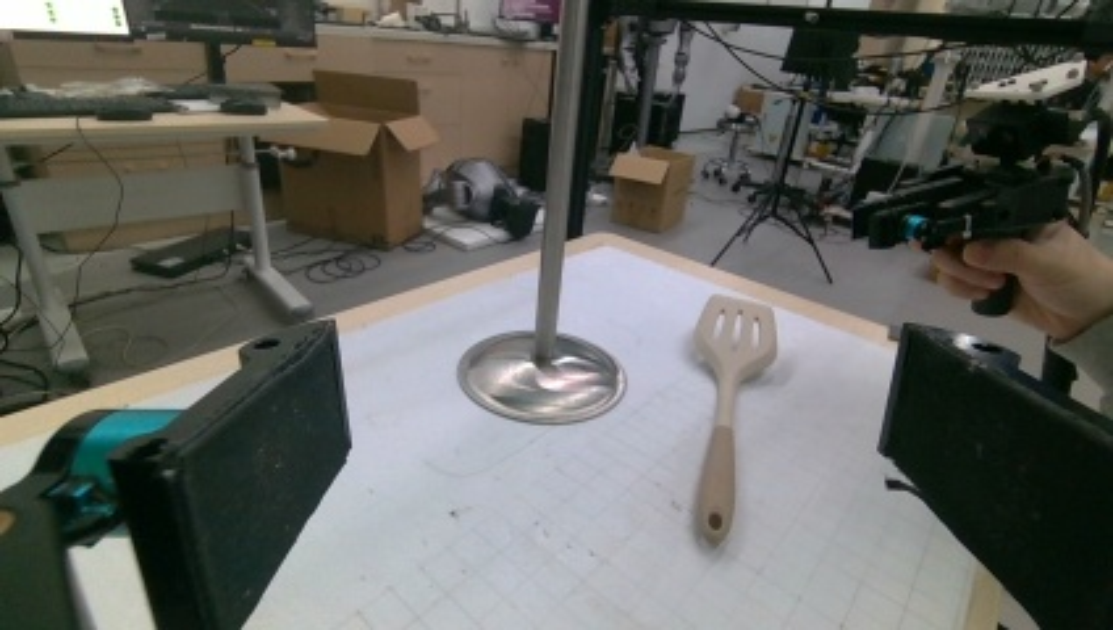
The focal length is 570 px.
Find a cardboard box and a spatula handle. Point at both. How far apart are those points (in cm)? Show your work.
Cardboard box: at (353, 177), depth ≈ 231.2 cm
Spatula handle: at (717, 484), depth ≈ 37.9 cm
Gap in the image plane ≈ 115.4 cm
Depth gap = 231.2 − 37.9 = 193.3 cm
Straight-line distance = √(gap in the image plane² + depth gap²) = √(115.4² + 193.3²) = 225.1 cm
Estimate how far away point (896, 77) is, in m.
3.704
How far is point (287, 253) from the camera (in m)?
2.300
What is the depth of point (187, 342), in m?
1.652
